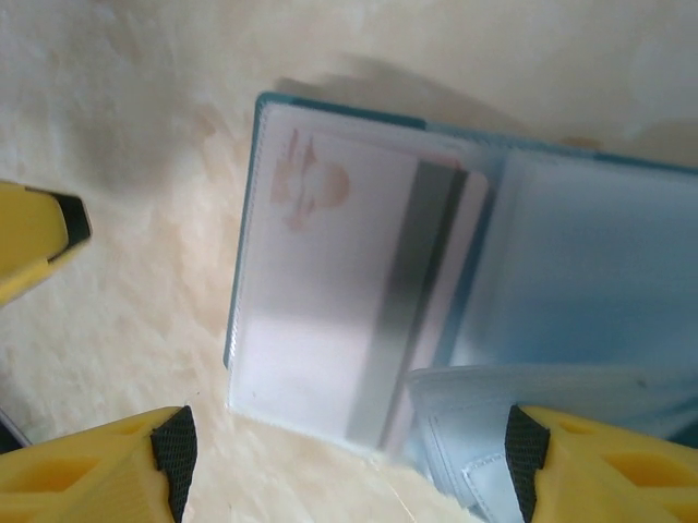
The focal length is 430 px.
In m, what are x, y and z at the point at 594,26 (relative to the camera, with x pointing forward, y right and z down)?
(0.095, 0.055, -0.054)

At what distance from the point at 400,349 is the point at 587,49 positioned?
0.085 m

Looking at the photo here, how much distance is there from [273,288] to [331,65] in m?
0.071

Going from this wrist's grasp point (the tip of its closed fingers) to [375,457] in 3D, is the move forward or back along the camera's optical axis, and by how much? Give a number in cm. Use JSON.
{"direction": "forward", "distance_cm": 3.5}

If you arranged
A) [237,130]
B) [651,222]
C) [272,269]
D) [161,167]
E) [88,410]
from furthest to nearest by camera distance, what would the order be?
[88,410]
[161,167]
[237,130]
[272,269]
[651,222]

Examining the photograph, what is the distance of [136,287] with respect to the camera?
21.1 cm

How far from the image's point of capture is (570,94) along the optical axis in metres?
0.100

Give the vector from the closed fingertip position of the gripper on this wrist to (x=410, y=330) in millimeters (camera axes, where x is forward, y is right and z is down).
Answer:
(22, 16, -18)

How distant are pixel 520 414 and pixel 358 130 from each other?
7.7cm

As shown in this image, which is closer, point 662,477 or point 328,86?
point 662,477

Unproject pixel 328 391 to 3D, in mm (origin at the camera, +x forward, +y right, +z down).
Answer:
(130, -6, 38)

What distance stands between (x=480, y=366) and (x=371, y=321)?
31 mm

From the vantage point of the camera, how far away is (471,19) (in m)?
0.109

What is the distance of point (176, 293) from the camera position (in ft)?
0.638

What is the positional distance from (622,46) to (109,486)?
128 millimetres

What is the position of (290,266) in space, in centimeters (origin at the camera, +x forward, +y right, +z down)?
(12.6, -1.7, 0.0)

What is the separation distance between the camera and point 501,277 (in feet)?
0.338

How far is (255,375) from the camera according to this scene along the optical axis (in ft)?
0.461

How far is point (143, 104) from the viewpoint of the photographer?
186 mm

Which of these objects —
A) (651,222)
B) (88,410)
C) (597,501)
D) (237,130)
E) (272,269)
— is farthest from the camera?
(88,410)

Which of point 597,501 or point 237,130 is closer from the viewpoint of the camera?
point 597,501

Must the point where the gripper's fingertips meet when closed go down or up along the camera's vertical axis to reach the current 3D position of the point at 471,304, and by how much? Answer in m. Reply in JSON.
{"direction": "up", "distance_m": 0.026}

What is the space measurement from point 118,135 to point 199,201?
63 mm

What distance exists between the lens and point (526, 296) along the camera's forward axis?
0.101 metres

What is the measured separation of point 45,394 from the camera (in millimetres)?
295

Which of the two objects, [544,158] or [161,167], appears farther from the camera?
[161,167]

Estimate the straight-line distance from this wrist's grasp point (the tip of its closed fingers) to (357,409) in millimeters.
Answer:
34
